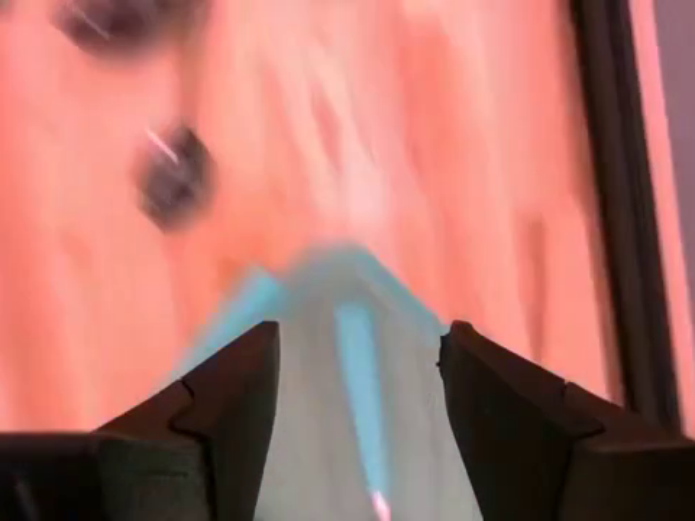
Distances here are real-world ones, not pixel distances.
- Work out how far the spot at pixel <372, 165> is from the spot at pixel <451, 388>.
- 18.8 cm
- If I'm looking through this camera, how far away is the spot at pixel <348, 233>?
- 26.8 cm
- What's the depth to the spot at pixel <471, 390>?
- 8.8 cm
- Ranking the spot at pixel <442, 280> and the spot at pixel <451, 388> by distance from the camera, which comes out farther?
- the spot at pixel <442, 280>
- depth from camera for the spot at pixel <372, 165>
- 26.7 cm
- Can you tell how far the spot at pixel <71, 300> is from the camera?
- 26.0 cm
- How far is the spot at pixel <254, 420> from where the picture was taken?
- 8.0 cm
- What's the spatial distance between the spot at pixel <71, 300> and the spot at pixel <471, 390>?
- 25.1 cm
